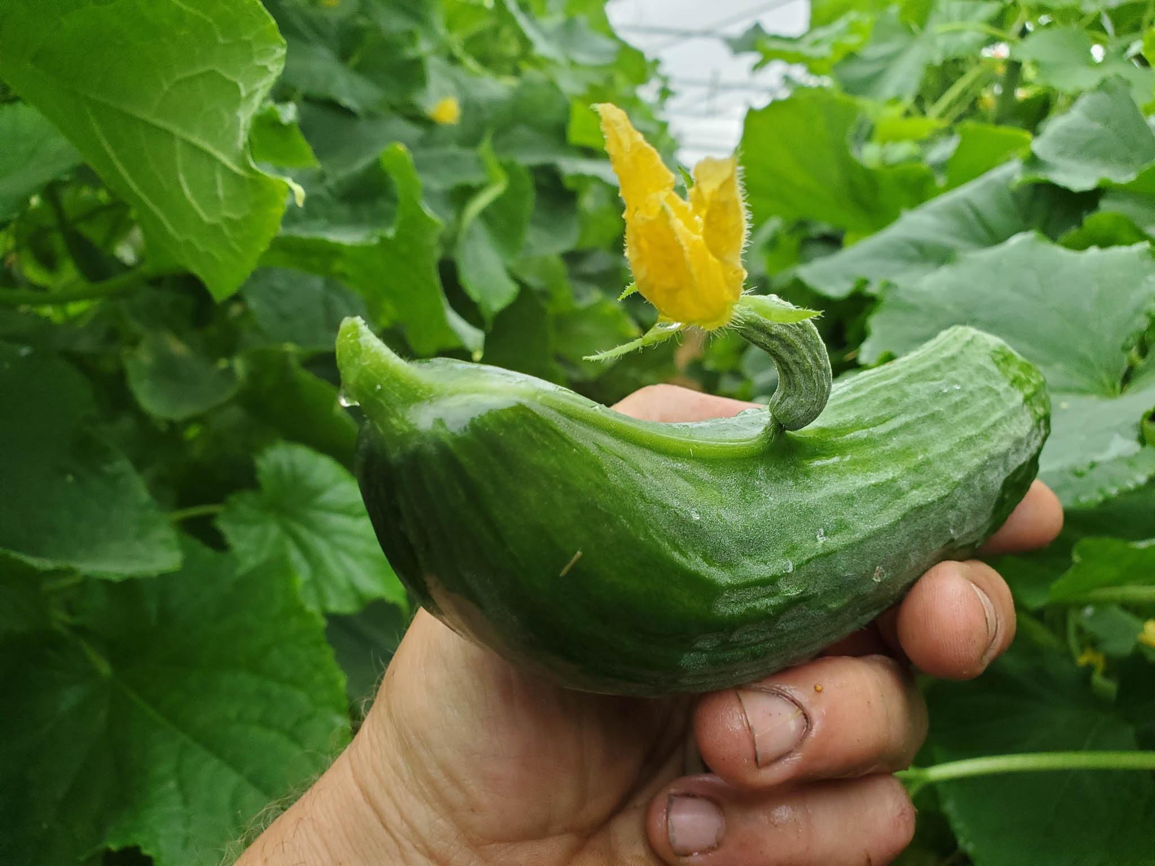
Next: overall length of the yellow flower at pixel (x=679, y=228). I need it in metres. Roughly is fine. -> It measures roughly 0.04 m.
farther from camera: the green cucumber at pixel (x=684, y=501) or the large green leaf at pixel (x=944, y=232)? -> The more distant is the large green leaf.
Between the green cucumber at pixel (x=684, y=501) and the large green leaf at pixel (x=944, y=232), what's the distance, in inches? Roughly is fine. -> Roughly 11 in.
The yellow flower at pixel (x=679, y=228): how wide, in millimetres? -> Something like 21 mm.
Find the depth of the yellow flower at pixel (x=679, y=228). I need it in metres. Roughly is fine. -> Maybe 0.20 m.
